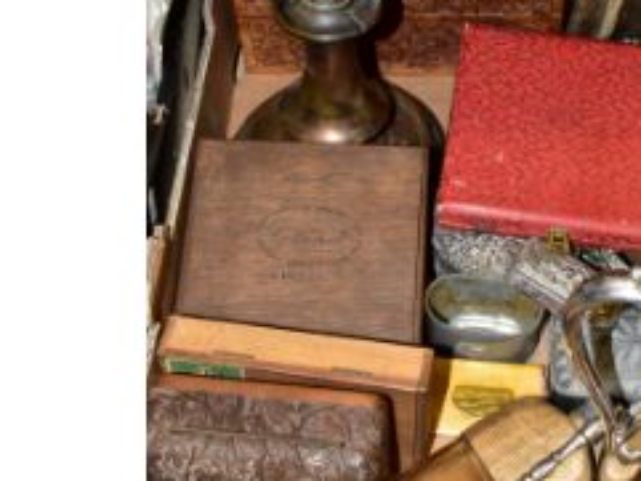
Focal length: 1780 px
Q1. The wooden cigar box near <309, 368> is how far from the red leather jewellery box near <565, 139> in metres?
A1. 0.257 meters

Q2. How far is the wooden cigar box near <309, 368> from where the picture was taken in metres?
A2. 1.097 meters

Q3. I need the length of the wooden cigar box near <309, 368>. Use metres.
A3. 0.168 meters

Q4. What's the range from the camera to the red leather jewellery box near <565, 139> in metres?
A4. 1.235 meters

